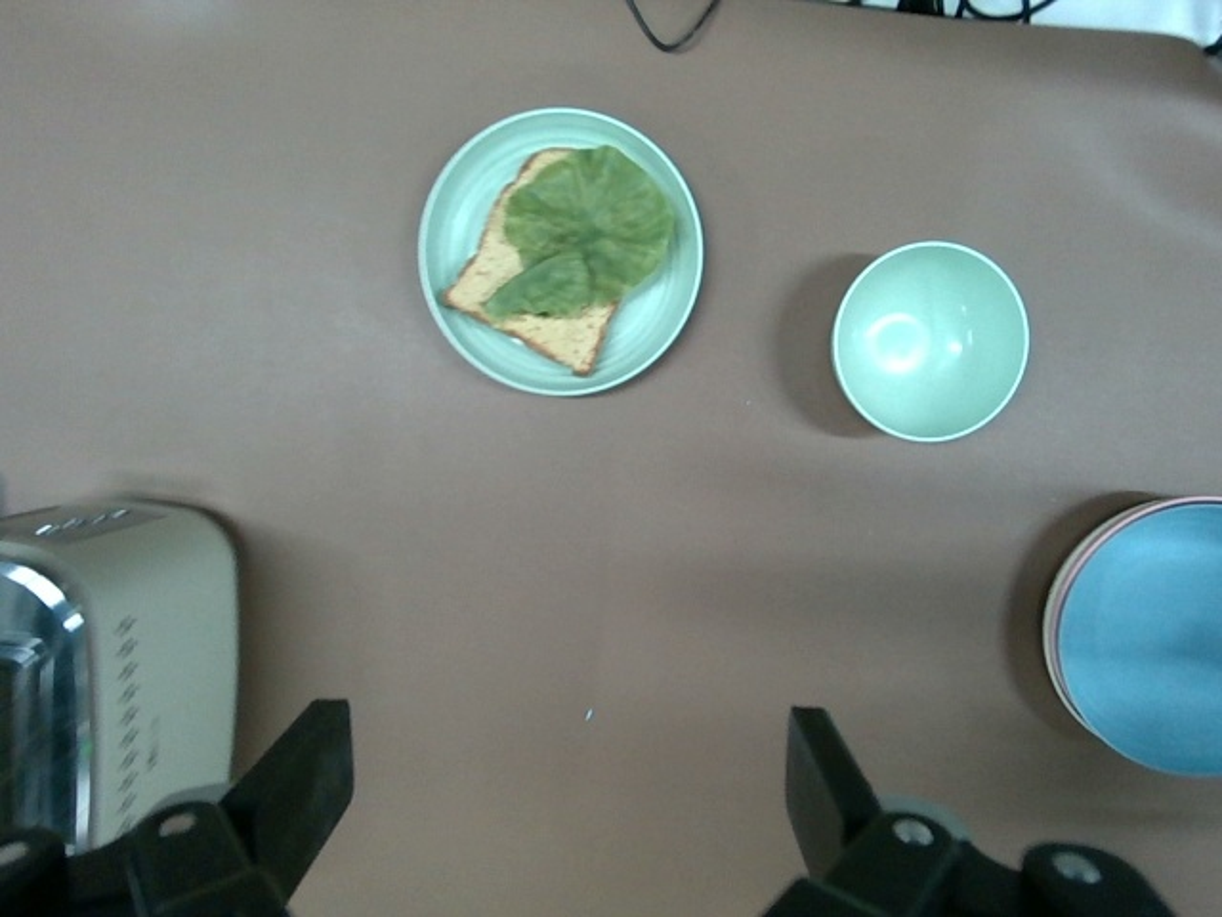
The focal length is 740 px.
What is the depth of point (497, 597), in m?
0.561
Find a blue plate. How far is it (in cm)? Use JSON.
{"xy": [1138, 619], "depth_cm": 55.1}
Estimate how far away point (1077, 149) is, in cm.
54.3
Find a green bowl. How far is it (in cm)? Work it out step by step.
Location: (930, 339)
Edge pixels: (930, 241), (930, 442)
Size in the image = 442 − 241 = 201 px
Actual size ≈ 13.7 cm
Distance = focal length × actual size ÷ size in the image = 740 × 13.7 ÷ 201 = 50.4 cm
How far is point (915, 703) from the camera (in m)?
0.574
